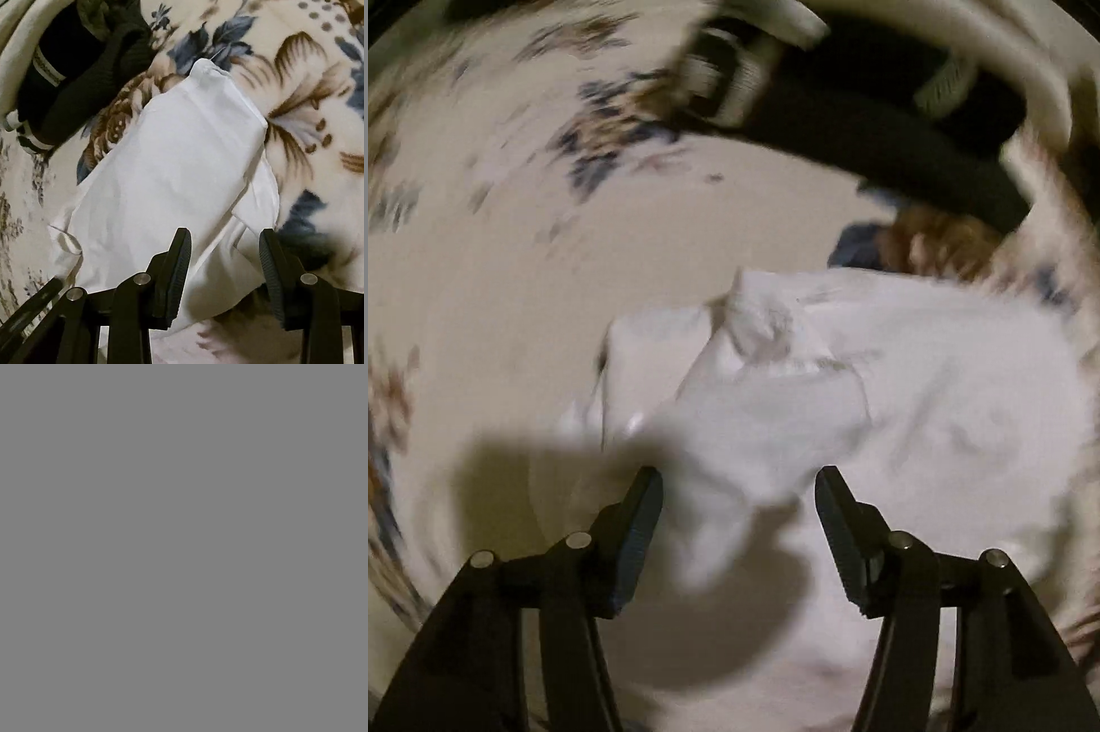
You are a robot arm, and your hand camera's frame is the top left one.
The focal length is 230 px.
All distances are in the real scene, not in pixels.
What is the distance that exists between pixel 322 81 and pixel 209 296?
0.655ft

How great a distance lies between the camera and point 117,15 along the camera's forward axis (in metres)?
0.296

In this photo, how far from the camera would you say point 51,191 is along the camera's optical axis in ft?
1.363

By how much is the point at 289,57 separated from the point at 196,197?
148 millimetres

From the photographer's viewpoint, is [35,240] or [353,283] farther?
[35,240]

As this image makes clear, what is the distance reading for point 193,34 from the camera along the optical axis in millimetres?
235

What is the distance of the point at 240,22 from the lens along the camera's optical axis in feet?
0.649

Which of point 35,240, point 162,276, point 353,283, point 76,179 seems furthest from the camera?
point 35,240

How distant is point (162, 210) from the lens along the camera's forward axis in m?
0.193

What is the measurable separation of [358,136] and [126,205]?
8.30 inches

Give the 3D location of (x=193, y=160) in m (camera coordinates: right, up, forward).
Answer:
(0.009, 0.018, 0.187)

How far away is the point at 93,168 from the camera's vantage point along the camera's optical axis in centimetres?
32.0

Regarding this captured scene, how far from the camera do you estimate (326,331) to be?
4.4cm

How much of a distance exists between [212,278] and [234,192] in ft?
0.225

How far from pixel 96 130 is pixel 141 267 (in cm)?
21.8

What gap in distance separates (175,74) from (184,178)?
0.130m

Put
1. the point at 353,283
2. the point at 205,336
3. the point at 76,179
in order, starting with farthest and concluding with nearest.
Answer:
the point at 76,179, the point at 205,336, the point at 353,283

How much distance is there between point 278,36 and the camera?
0.173 meters

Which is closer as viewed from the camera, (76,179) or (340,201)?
(340,201)

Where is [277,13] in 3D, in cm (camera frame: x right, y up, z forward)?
(8.9, 17.4, 17.4)

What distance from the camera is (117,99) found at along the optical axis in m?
0.300

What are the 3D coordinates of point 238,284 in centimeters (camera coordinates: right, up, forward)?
(4.1, -7.9, 16.2)
